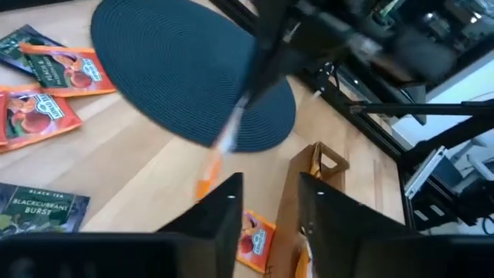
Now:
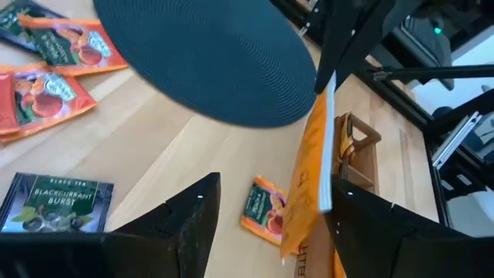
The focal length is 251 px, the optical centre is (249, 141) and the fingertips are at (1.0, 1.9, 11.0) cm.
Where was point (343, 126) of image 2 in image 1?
[314, 153]
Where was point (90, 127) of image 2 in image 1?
[74, 143]
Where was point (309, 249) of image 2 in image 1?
[274, 268]
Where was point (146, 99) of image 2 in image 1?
[130, 120]
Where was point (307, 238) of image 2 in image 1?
[272, 257]
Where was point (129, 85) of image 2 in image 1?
[115, 107]
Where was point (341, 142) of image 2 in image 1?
[311, 168]
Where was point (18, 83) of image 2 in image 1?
[12, 101]
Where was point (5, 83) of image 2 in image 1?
[0, 101]
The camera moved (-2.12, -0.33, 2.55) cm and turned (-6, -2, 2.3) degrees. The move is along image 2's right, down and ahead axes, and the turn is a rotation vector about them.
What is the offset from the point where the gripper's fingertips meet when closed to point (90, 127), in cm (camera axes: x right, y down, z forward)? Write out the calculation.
Match in image 1: (74, 143)
Lens distortion: small
Without the rotation = (74, 143) rotated by (6, 2, -2.3) degrees = (86, 124)
Parallax in x = 86 - 90 = -4 px, too small to triangulate
Depth by eye ≈ 23.2 cm
Right of the camera ≈ -14.9 cm
Down from the camera ≈ -1.4 cm
Offset = (right, down, depth) - fingertips = (-14.9, -1.4, 23.2) - (1.0, 1.9, 11.0) = (-15.9, -3.3, 12.2) cm
Between the fingers? no
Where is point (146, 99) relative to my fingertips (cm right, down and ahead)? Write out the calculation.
Match in image 1: (130, 120)
Lens distortion: small
Without the rotation = (130, 120) rotated by (6, 2, -2.3) degrees = (138, 98)
Parallax in x = 138 - 146 = -8 px, too small to triangulate
Depth by eye ≈ 27.7 cm
Right of the camera = (x - centre x) · depth / focal length = (146 - 249) · 27.7 / 251 = -11.4 cm
Down from the camera = (y - centre y) · depth / focal length = (99 - 141) · 27.7 / 251 = -4.6 cm
Offset = (right, down, depth) - fingertips = (-11.4, -4.6, 27.7) - (1.0, 1.9, 11.0) = (-12.4, -6.5, 16.7) cm
Between the fingers? no
